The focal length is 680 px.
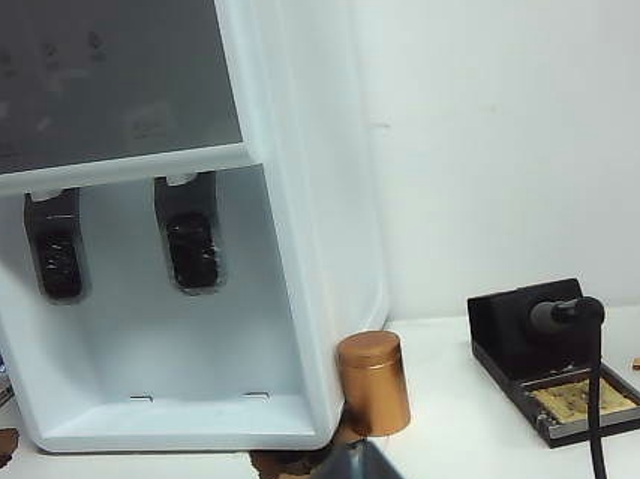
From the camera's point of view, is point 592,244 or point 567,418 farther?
point 592,244

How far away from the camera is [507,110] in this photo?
1.981ft

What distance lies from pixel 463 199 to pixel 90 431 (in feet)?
1.25

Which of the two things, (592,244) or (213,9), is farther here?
(592,244)

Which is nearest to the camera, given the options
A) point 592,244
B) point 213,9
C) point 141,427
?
point 213,9

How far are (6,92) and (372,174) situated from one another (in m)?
0.33

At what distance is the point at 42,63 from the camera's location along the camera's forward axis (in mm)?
415

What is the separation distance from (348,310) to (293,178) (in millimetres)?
139

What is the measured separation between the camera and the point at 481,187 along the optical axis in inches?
24.79

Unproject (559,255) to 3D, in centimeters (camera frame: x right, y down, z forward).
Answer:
(22.4, 1.5, 63.1)

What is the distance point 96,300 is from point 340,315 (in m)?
0.19

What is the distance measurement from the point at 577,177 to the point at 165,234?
370 millimetres

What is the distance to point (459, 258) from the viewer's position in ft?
2.15

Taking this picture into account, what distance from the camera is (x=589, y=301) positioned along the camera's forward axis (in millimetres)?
375

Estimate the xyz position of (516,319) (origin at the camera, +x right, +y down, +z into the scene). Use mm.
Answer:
(145, 59, 495)

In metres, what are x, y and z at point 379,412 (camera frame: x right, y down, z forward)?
(0.043, 0.124, 0.481)

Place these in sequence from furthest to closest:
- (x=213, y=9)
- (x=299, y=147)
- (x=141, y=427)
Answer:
(x=141, y=427)
(x=299, y=147)
(x=213, y=9)

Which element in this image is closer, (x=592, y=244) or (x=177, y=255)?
(x=177, y=255)

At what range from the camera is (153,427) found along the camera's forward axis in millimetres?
517

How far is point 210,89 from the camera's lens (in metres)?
0.39

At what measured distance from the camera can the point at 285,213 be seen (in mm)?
418

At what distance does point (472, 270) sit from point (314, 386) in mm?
258

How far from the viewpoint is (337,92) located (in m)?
0.55
